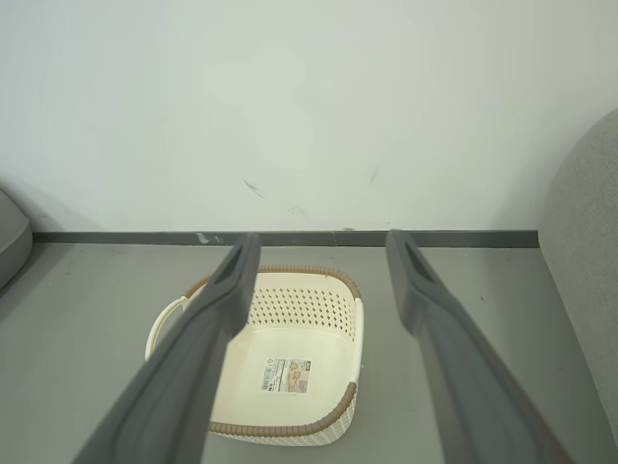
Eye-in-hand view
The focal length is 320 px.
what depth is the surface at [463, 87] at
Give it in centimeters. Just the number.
43

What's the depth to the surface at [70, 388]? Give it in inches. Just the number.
23

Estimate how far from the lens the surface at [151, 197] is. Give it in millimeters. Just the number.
721

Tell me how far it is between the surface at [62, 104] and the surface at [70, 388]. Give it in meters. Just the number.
0.54

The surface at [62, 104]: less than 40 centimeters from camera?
nope

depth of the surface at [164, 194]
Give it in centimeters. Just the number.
71

